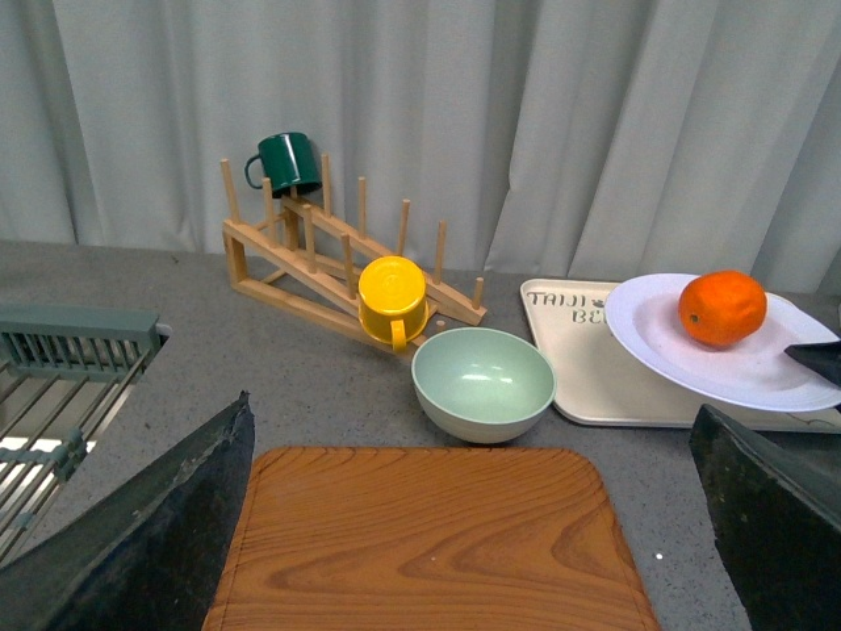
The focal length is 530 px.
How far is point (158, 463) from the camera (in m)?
0.078
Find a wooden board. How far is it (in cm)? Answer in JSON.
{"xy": [365, 538], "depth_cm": 39.5}
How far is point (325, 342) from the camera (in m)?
0.614
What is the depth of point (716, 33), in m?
0.598
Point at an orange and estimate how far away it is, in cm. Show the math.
Pixel: (723, 305)
Edge pixels: (707, 275), (739, 340)
Size in pixels = √((739 - 707)² + (340 - 275)²) = 72 px
True size ≈ 7.2 cm
Depth = focal length × true size / size in pixels = 530 × 7.2 / 72 = 53.0 cm
